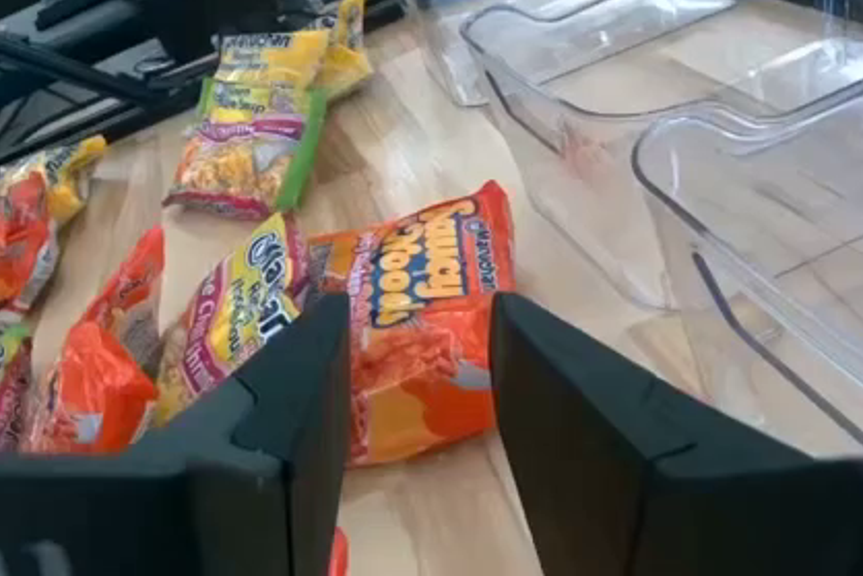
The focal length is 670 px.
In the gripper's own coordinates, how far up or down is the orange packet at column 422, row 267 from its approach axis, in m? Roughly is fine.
Go 0.08 meters down.
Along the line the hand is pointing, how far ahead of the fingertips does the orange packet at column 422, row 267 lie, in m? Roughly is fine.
Roughly 0.19 meters ahead of the tips.
